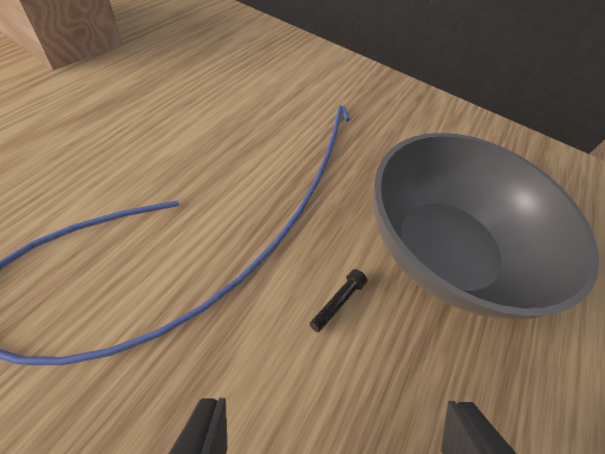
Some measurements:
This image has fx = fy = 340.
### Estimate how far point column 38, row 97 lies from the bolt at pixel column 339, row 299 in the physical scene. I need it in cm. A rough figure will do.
The direct distance between the bolt at pixel column 339, row 299 and point column 38, row 97 works out to 22 cm.

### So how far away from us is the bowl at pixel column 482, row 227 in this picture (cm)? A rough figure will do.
The camera sees the bowl at pixel column 482, row 227 at a depth of 19 cm.

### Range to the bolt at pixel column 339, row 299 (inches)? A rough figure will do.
The distance between the lens and the bolt at pixel column 339, row 299 is 6 in.

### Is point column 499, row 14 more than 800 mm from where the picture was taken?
No

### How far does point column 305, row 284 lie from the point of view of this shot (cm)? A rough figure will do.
Seen from the camera, point column 305, row 284 lies at a depth of 16 cm.

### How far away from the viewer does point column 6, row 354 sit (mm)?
From where the picture was taken, point column 6, row 354 is about 126 mm away.

